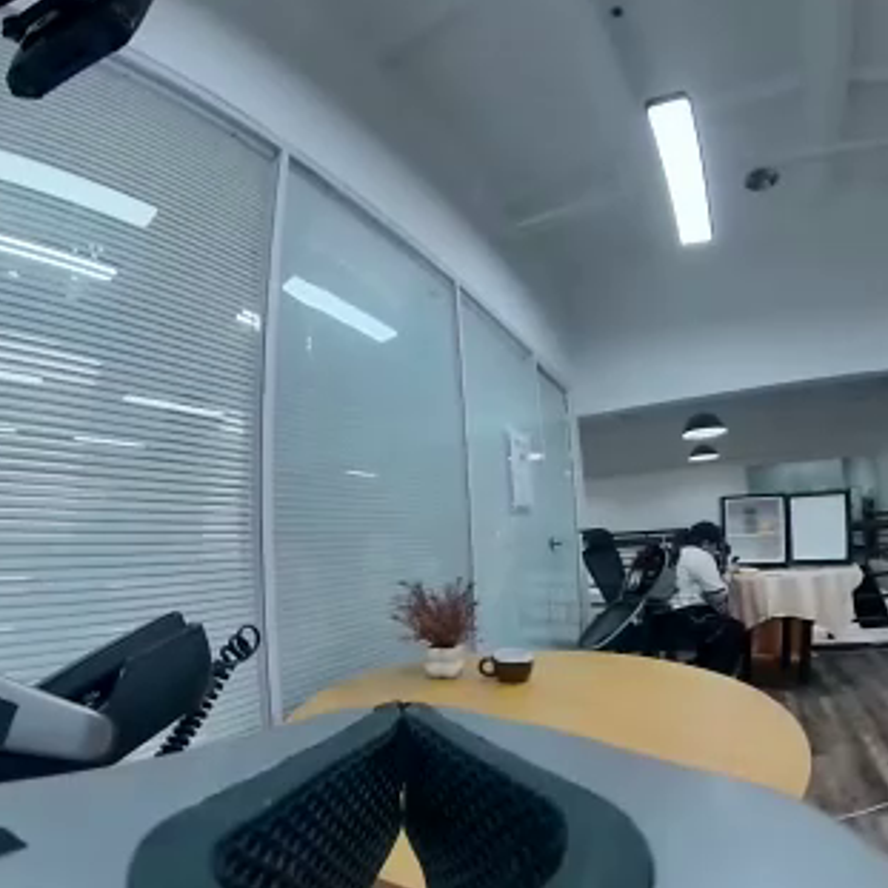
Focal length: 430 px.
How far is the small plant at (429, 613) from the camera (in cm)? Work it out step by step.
Actual span: about 21.4 cm
Edges: (392, 613), (475, 613)
Span in the image = 475 - 392 = 83 px
Depth = focal length * actual span / span in the image = 430 * 21.4 / 83 = 110.9 cm
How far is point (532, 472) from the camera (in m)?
2.626
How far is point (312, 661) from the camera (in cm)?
112.5
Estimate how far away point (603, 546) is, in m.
2.714
